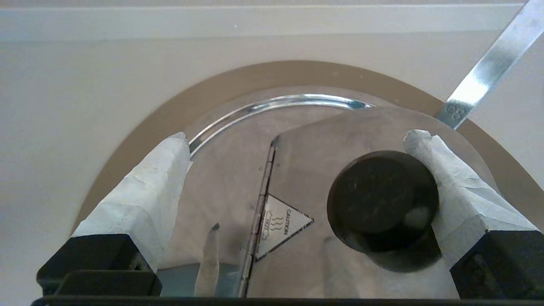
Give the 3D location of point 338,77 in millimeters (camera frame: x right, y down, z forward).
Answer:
(54, -66, 228)

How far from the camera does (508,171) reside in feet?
0.619

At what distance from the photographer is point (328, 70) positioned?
231 mm

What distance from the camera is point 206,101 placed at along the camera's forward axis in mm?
209

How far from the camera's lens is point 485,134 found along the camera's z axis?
206 millimetres

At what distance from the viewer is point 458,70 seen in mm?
253

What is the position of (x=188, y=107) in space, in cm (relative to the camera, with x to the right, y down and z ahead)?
(-6.3, -3.7, 20.5)

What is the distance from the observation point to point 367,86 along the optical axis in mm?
226

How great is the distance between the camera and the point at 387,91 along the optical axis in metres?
0.223

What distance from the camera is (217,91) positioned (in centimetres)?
21.4

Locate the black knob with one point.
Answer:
(382, 199)
